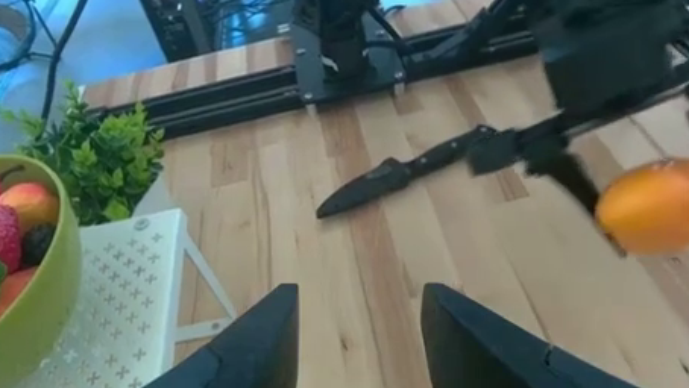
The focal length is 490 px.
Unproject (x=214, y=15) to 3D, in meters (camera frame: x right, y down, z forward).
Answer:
(-0.636, -0.867, 2.409)

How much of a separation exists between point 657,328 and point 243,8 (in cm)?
250.2

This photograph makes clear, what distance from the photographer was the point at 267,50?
72.6 centimetres

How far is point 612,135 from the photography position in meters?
0.492

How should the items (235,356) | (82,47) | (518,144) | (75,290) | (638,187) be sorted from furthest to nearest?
(82,47), (518,144), (638,187), (75,290), (235,356)

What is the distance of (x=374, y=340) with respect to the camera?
1.242ft

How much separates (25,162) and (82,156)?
4.84 inches

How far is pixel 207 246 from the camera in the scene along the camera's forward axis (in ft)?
1.563

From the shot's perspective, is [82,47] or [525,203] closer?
[525,203]

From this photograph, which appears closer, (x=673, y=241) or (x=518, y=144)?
(x=673, y=241)

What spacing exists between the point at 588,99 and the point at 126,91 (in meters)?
0.646

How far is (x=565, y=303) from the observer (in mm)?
376

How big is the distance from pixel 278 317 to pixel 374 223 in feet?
1.250

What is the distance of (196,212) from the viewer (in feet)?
1.677

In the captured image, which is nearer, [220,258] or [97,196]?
[97,196]

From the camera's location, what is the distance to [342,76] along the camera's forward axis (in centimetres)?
59.5

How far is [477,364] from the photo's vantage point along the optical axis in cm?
7.8

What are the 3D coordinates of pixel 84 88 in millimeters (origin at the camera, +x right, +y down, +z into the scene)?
(-401, -162, 743)

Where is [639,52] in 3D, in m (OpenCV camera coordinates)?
(0.137, -0.066, 0.237)

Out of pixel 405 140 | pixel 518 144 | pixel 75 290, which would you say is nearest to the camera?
pixel 75 290

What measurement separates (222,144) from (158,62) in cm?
222.4

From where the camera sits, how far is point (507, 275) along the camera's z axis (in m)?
0.401

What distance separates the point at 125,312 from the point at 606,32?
0.286 m
